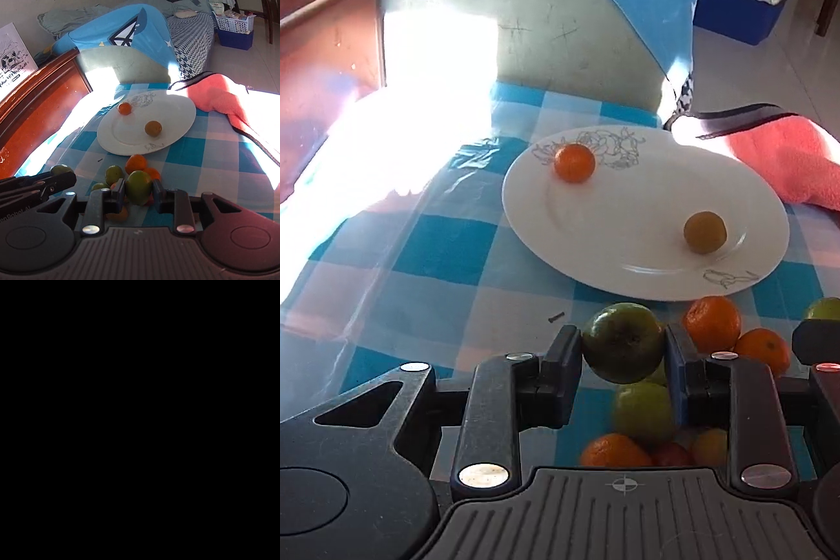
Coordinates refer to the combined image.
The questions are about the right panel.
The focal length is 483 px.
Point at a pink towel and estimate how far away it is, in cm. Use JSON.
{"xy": [825, 179], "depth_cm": 37.1}
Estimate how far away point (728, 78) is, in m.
1.455
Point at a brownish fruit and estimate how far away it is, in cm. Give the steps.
Pixel: (704, 232)
Edges: (695, 213), (714, 251)
Size in pixels = √((714 − 695)² + (251 − 213)²) = 42 px
Real size ≈ 2.8 cm
Depth = focal length × real size ÷ size in pixels = 483 × 2.8 ÷ 42 = 32.2 cm
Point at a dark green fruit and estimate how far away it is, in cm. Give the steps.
Pixel: (622, 341)
Edges: (623, 303), (623, 385)
Size in pixels = 385 − 303 = 82 px
Real size ≈ 2.5 cm
Depth = focal length × real size ÷ size in pixels = 483 × 2.5 ÷ 82 = 14.7 cm
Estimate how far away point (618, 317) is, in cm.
14.5
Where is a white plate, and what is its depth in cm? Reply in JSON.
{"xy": [626, 239], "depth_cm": 32.1}
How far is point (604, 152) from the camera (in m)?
0.395
